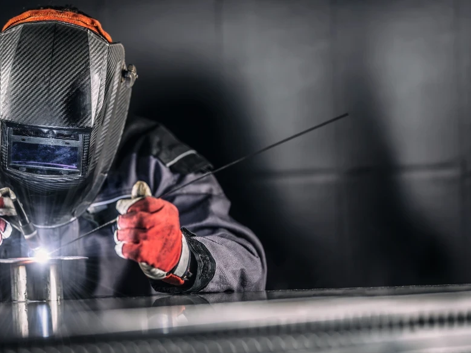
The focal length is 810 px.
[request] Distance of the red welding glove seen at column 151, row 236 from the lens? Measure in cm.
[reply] around 115.5 cm
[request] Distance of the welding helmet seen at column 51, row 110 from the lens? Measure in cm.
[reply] around 121.5 cm
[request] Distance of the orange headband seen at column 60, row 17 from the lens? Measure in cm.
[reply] around 127.2 cm
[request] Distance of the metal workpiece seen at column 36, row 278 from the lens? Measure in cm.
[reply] around 112.3 cm
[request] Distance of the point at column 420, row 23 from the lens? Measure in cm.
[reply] around 154.5 cm
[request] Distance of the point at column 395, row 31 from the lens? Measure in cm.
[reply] around 154.8 cm
